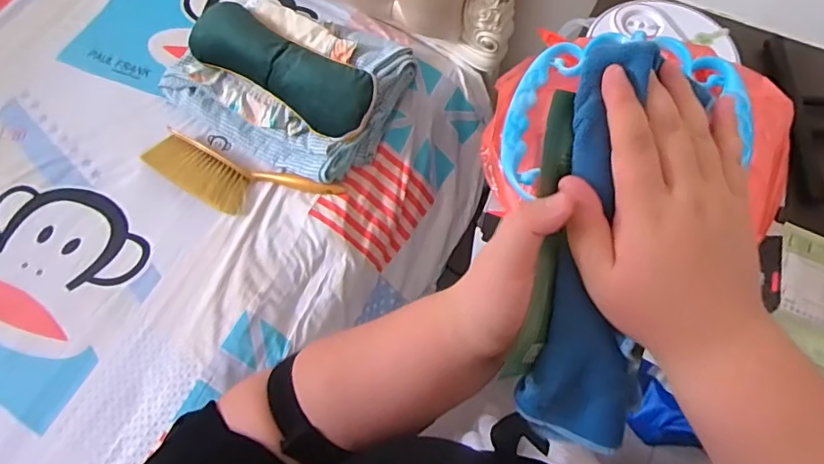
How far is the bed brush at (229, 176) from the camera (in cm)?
99.4
